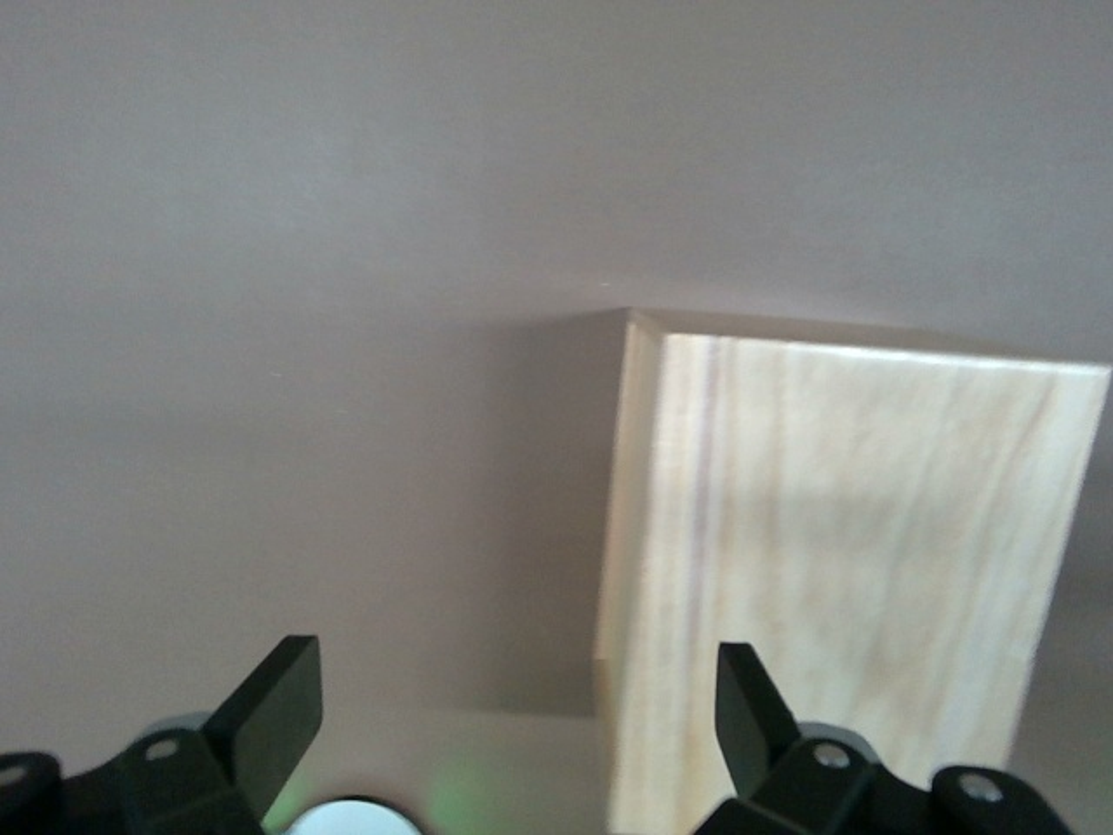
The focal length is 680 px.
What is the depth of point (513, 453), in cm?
61.4
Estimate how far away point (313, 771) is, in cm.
69.1
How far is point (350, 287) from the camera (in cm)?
57.9
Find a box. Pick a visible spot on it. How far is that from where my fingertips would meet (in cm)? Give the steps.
Where the fingertips would meet: at (519, 679), depth ≈ 16.4 cm
Box: at (835, 576), depth ≈ 41.3 cm
Forward = object depth - fingertip depth = 41.3 - 16.4 = 24.9 cm
Right of the fingertips ≈ 17.9 cm
Down from the fingertips ≈ 3.1 cm
Total distance = sqrt(forward^2 + right^2 + down^2) = sqrt(24.9^2 + 17.9^2 + 3.1^2) = 30.8 cm
